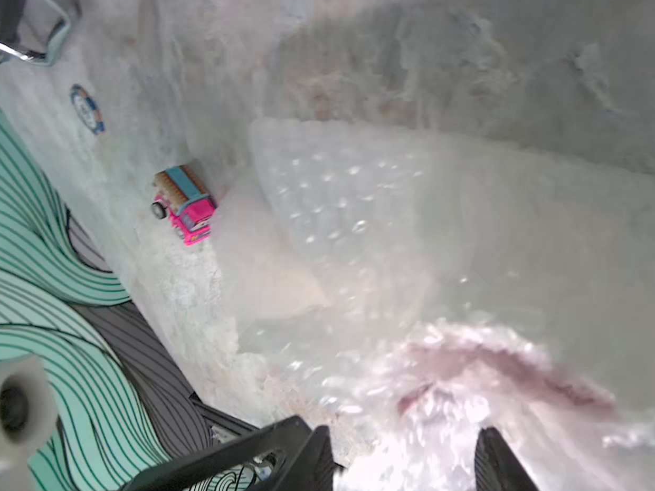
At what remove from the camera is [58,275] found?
63.1 cm

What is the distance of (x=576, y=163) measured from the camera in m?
0.121

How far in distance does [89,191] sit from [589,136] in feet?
1.741

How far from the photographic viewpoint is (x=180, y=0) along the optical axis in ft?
0.721

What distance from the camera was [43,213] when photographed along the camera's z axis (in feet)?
2.050

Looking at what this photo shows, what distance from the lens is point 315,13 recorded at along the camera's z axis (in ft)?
0.538

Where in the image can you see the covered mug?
(502, 366)

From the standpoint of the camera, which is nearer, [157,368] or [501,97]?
[501,97]

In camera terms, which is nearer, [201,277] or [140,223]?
[201,277]

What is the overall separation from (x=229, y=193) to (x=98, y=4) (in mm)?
144

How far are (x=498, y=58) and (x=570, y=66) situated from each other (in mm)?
25

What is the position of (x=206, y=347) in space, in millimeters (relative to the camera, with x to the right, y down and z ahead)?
(-148, 123, 497)

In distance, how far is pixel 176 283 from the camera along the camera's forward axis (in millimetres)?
454

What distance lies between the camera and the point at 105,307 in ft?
2.165

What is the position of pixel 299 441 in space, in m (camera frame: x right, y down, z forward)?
(-0.012, 0.090, 0.180)

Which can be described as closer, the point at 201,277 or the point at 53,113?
the point at 201,277

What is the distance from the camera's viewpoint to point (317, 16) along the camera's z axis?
0.537ft

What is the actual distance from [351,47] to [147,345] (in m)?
0.663
